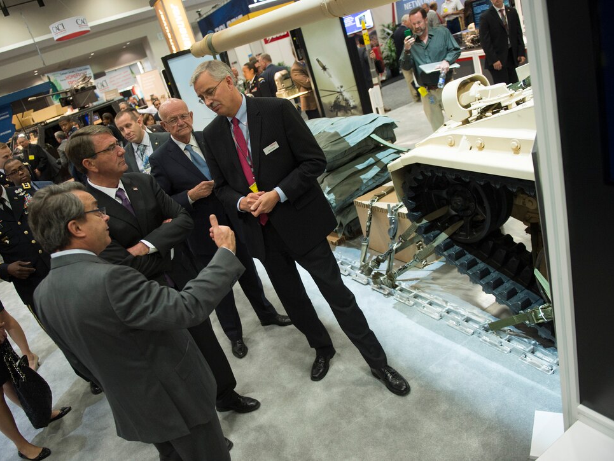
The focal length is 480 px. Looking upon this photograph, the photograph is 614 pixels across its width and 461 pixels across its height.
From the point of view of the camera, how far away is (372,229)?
4022 millimetres

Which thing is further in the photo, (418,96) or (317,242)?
(418,96)

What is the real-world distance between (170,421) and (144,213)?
3.32 feet

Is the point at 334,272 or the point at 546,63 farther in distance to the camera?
the point at 334,272

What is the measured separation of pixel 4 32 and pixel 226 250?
1700cm

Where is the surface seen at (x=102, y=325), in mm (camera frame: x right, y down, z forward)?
(-630, 291, 1472)

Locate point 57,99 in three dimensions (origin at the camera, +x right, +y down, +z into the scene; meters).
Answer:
(-6.29, -3.30, 12.00)

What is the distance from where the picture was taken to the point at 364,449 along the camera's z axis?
2.30 m

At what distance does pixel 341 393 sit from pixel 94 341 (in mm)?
1596

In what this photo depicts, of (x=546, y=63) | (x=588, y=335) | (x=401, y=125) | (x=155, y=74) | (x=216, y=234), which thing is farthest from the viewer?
(x=155, y=74)

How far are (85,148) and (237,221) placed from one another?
2.80 ft

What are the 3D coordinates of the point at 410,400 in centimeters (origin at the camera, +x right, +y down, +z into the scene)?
(53, 87, 250)

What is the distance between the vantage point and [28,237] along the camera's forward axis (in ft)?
10.7

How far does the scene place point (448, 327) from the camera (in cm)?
295

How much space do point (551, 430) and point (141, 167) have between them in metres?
2.92

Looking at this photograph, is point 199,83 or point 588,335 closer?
point 588,335

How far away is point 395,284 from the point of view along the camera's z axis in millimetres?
3438

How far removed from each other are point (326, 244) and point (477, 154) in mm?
920

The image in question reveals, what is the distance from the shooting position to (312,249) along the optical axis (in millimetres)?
2484

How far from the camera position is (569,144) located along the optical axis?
100 cm

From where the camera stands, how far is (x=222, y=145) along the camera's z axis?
2.46 meters

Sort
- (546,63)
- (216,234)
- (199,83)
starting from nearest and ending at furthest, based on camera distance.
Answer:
(546,63), (216,234), (199,83)

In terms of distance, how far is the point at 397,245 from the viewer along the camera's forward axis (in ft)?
11.1
